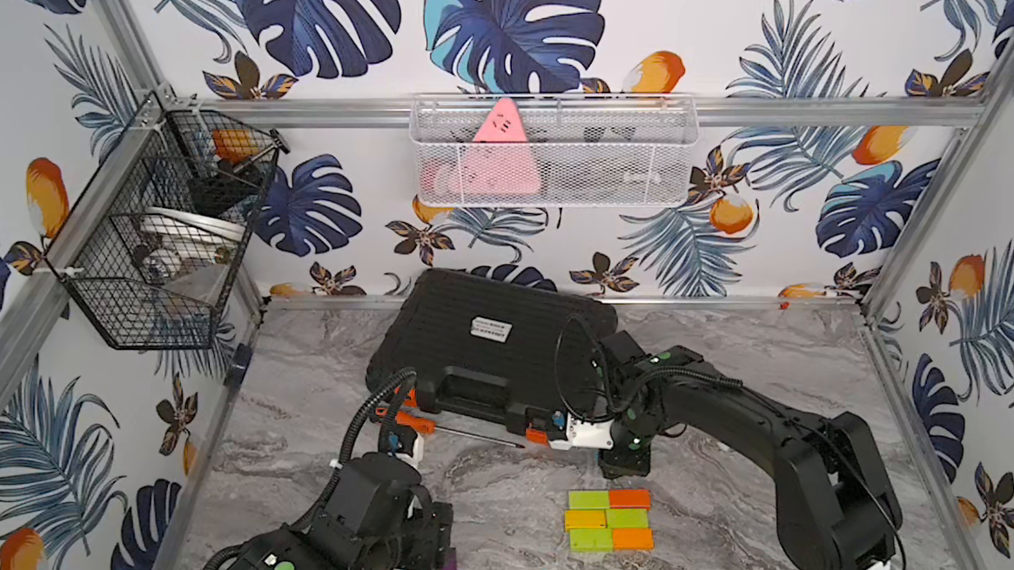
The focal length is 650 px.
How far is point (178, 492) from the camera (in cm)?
102.9
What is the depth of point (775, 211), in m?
1.117
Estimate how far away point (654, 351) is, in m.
1.174
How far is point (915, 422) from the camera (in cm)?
113.4
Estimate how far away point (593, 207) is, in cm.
94.2
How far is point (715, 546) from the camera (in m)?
0.938
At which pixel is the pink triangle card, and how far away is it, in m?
(500, 153), 0.940 m
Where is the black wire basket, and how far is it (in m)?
(153, 252), 0.846 m
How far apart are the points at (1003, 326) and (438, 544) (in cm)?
85.2
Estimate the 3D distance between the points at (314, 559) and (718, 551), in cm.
61.9
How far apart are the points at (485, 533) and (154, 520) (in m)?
0.492
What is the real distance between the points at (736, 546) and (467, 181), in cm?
65.0
